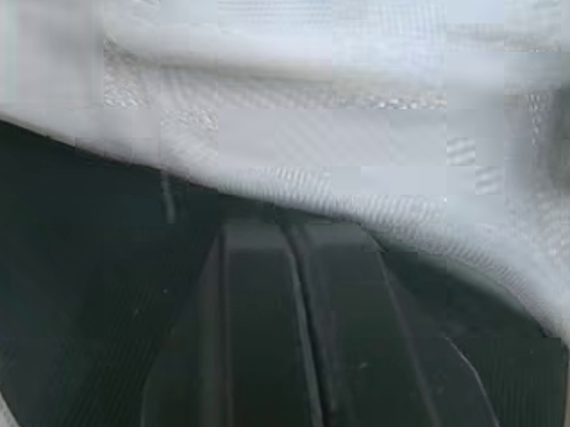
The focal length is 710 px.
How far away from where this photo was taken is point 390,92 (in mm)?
95

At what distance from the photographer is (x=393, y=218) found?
93 millimetres

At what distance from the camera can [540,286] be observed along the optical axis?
0.320 feet

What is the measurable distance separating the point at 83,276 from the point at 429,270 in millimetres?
47

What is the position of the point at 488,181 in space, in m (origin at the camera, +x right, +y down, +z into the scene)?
(0.027, -0.004, 0.098)

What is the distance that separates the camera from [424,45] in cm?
9.7

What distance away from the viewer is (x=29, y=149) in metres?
0.101

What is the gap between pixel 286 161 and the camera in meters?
0.095

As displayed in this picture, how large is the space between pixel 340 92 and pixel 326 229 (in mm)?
21

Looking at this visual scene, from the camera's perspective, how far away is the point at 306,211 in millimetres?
94

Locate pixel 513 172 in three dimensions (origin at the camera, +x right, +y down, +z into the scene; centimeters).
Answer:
(3.1, -0.6, 10.0)

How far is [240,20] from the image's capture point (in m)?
0.096

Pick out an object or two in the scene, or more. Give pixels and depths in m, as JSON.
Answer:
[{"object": "black insole", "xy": [77, 358], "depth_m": 0.091}]

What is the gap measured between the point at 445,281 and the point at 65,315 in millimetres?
51

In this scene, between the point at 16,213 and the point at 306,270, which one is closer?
the point at 306,270
